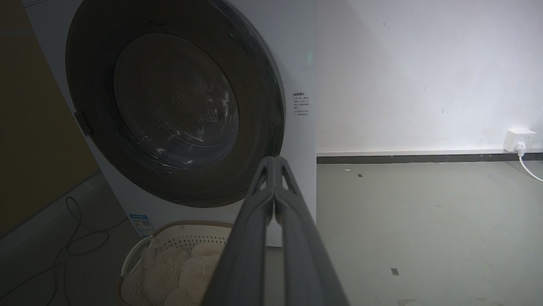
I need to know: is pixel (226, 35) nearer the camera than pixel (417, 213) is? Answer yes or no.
yes
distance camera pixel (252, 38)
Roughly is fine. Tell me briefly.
In this image, the depth of pixel (252, 38) is roughly 34 centimetres.
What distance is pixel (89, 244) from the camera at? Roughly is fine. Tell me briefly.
Along the camera's viewing axis, pixel (89, 244) is 77 centimetres out.
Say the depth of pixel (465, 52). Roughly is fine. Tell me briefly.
The distance from the camera to pixel (465, 52) is 73 centimetres.
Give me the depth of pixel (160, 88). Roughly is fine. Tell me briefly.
The distance from the camera to pixel (160, 88) is 49 centimetres.
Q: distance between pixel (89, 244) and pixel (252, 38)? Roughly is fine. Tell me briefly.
In the real scene, pixel (89, 244) and pixel (252, 38) are separated by 95 centimetres, point to point.
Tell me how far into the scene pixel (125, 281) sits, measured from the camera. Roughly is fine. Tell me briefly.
The z-distance from the camera to pixel (125, 281) is 47 centimetres.
